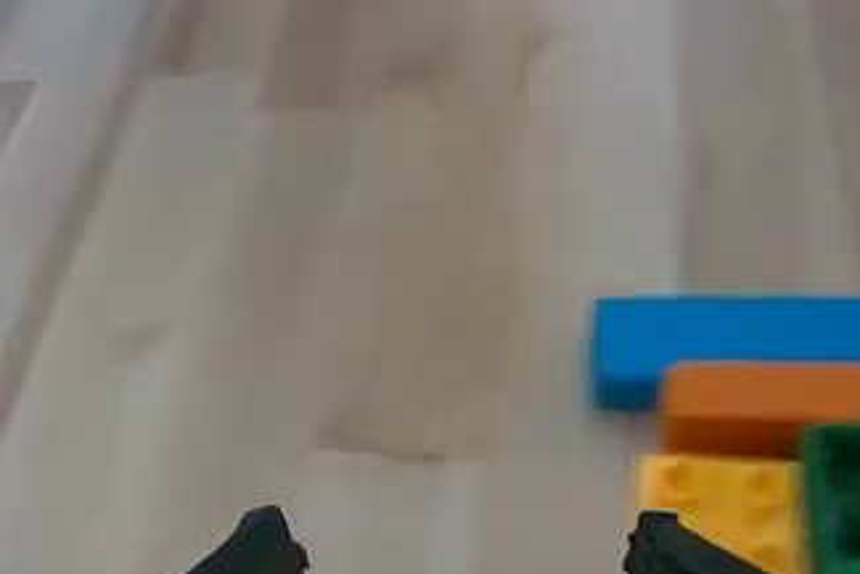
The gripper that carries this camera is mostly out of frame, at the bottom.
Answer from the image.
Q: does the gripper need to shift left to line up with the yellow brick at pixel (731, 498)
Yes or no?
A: no
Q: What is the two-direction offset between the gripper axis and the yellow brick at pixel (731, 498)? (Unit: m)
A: 0.059 to the right, 0.023 down
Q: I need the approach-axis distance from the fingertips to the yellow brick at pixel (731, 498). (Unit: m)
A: 0.060
